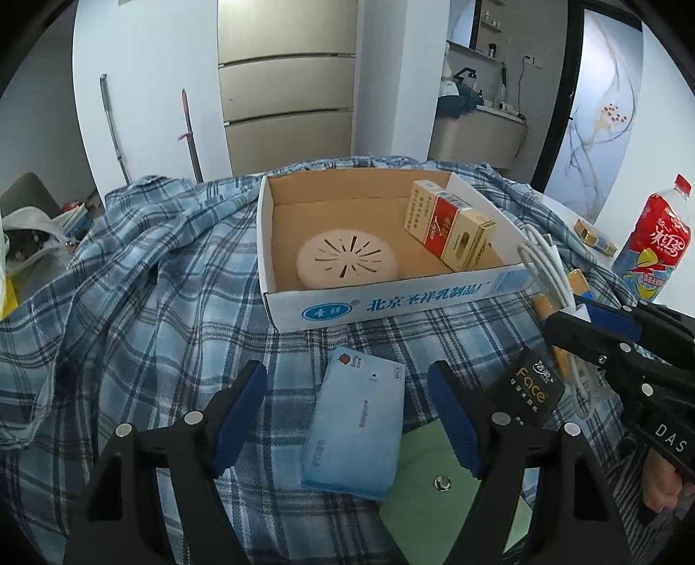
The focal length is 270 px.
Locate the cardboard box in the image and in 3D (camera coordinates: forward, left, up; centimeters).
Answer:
(392,299), at (17.3, -2.9, -0.4)

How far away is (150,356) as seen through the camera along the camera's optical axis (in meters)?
0.16

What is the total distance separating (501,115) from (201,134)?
1.73 meters

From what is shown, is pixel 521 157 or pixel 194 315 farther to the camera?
pixel 521 157

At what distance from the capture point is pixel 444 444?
12.6 cm

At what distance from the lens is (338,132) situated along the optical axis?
3.179 feet

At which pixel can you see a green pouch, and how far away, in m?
(433, 490), 0.103 m

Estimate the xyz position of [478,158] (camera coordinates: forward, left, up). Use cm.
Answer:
(137.4, -82.3, 84.5)

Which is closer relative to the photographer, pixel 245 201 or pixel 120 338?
pixel 120 338

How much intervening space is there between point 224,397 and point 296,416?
71mm

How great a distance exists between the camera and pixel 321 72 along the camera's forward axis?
754mm

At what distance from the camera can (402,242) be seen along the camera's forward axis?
0.26m

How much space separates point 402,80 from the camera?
0.92 metres

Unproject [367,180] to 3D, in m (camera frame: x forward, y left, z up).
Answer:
(0.296, -0.023, 0.133)

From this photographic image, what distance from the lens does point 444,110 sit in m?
1.10

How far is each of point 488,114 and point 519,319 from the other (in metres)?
1.54

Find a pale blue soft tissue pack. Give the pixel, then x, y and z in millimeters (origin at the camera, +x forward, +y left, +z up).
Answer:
[355, 417], at (118, -4, -59)

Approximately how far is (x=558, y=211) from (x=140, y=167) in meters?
1.84

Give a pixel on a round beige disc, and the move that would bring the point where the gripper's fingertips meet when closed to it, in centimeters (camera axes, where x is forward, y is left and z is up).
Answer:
(348, 258), offset (8.0, -0.1, 6.2)

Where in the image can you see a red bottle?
[656, 244]

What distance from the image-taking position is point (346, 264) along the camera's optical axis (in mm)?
206

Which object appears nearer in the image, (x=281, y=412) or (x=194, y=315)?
(x=281, y=412)
